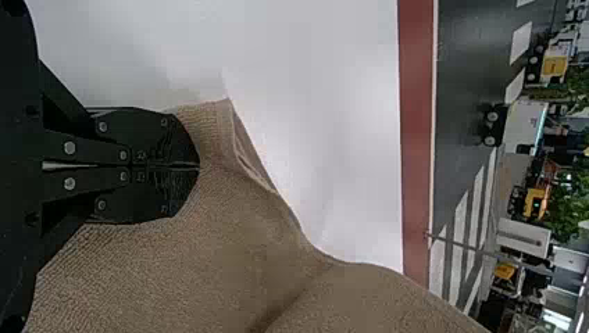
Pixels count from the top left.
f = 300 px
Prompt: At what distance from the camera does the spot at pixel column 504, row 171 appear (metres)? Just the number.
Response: 5.973

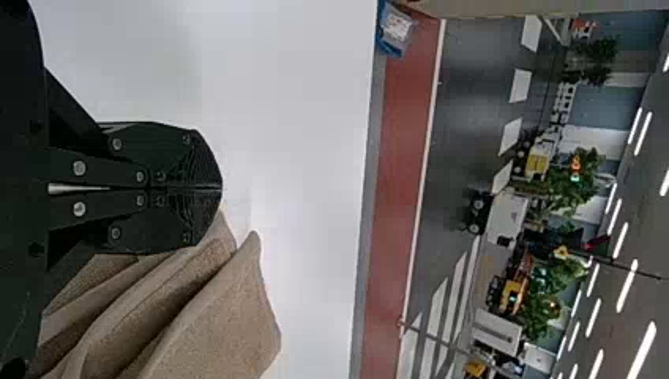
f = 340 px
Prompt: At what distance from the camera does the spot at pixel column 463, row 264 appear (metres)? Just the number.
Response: 5.570

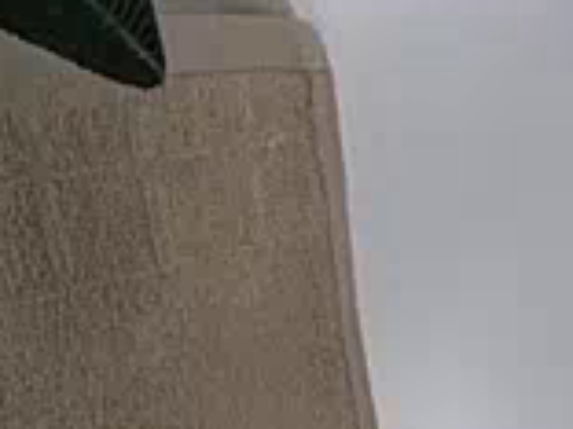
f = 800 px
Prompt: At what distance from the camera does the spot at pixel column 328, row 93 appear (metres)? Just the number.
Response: 0.281

